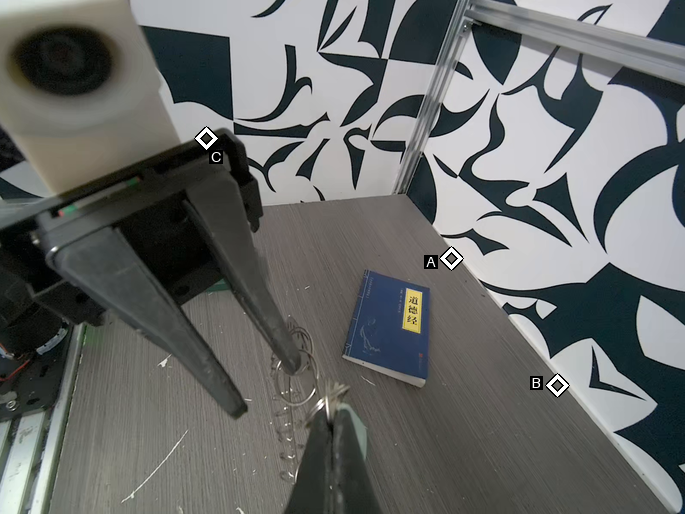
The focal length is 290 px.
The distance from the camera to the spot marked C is 14 centimeters.
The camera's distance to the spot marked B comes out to 50 centimeters.
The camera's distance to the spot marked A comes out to 68 centimeters.
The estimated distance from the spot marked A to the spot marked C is 63 centimeters.
